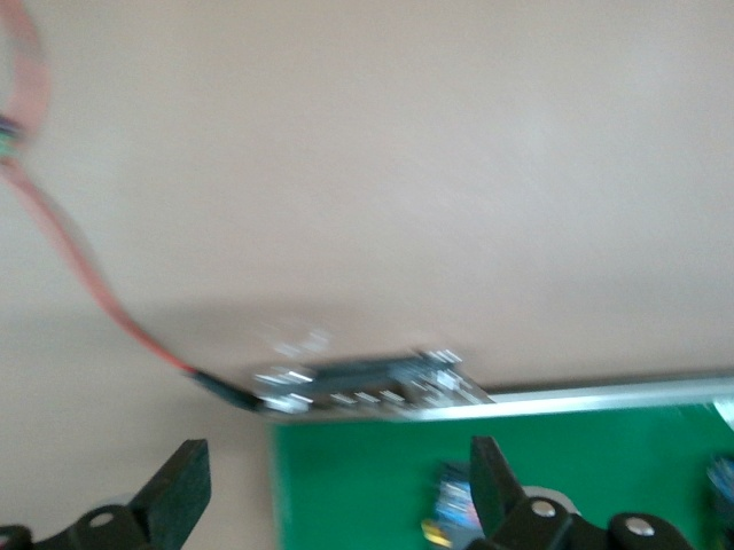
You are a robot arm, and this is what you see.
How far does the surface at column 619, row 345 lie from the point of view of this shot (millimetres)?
Approximately 339 mm
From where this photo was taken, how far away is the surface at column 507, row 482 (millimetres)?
Approximately 118 mm
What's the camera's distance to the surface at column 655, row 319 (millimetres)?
Approximately 340 mm
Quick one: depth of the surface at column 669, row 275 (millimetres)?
Approximately 338 mm
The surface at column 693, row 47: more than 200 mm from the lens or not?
Yes
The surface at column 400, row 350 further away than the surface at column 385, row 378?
Yes
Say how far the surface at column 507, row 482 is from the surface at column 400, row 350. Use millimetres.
Approximately 210 mm
